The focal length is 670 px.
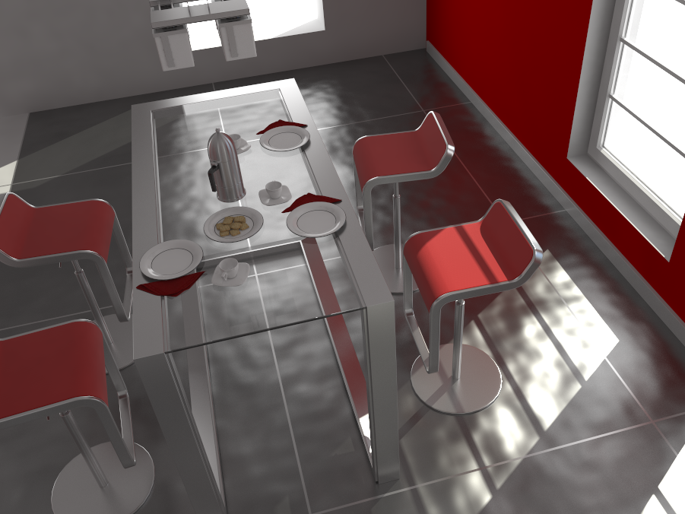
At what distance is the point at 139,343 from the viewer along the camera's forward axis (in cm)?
204

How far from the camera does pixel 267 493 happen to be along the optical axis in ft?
8.95

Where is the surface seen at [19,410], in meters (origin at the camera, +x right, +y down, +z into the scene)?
(-1.05, 0.50, 2.21)

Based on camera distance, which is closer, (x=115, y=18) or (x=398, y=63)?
(x=115, y=18)

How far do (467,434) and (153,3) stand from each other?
207cm

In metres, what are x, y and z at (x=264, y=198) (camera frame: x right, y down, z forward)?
(-0.29, -0.22, 2.56)

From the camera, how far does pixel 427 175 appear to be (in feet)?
10.3

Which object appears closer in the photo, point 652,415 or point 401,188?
point 652,415

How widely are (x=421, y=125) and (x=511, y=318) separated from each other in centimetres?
107

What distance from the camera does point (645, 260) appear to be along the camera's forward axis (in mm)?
3365

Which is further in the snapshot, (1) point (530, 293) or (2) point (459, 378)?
(1) point (530, 293)

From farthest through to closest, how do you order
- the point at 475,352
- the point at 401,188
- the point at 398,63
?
the point at 398,63
the point at 401,188
the point at 475,352

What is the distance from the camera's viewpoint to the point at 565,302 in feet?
11.3

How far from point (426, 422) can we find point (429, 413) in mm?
52

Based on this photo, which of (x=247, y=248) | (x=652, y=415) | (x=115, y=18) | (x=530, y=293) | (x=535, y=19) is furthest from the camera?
(x=115, y=18)

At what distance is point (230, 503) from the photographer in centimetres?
271

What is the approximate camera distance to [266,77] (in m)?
5.77

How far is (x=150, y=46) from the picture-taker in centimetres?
545

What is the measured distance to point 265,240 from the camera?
2.38 meters

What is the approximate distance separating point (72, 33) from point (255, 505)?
411 centimetres

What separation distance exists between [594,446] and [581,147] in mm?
1856

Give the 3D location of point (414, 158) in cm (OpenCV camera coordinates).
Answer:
(35, -47, 322)

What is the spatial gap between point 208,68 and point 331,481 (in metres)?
3.99
